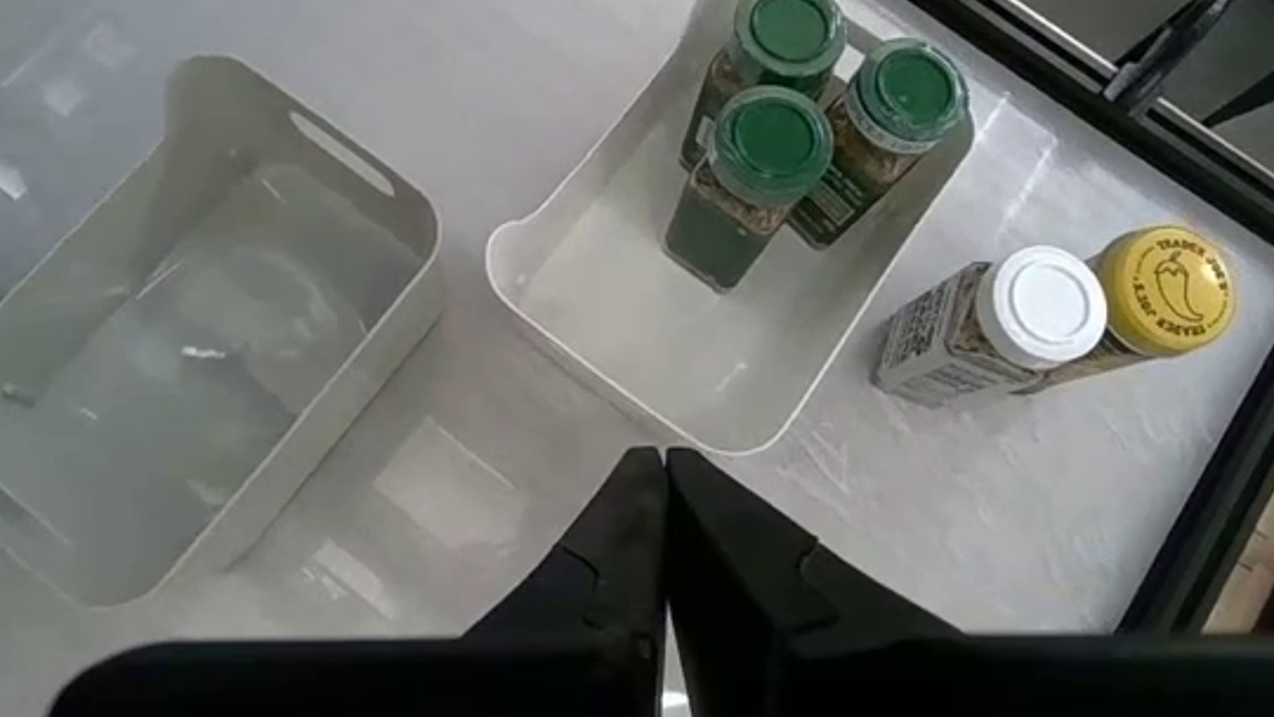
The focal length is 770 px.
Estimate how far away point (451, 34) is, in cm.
41.5
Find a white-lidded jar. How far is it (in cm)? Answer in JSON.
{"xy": [1001, 324], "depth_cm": 28.0}
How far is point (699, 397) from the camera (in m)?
0.370
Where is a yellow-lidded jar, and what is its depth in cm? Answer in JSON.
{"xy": [1166, 291], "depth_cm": 28.3}
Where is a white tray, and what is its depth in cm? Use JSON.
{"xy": [609, 312], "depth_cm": 37.9}
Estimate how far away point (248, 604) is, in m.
0.342
